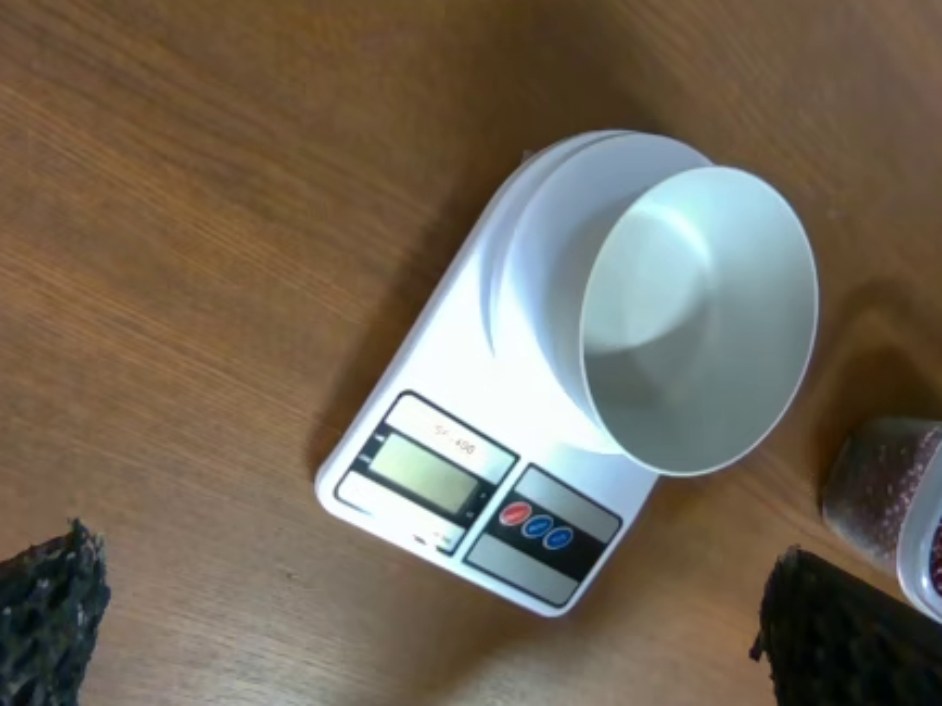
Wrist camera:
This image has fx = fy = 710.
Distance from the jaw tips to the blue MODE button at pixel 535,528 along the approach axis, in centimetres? 18.8 centimetres
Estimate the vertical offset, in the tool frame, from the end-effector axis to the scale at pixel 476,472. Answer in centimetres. 12.1 centimetres down
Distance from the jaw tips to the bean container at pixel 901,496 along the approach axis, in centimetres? 23.9 centimetres
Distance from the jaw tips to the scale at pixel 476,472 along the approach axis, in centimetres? 18.4 centimetres
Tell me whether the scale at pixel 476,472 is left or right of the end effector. right
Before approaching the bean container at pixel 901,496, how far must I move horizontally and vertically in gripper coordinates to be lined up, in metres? 0.254 metres right; 0.180 metres down
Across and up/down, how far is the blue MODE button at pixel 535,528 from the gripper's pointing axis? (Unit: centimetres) 4.2 centimetres right; 15.7 centimetres down
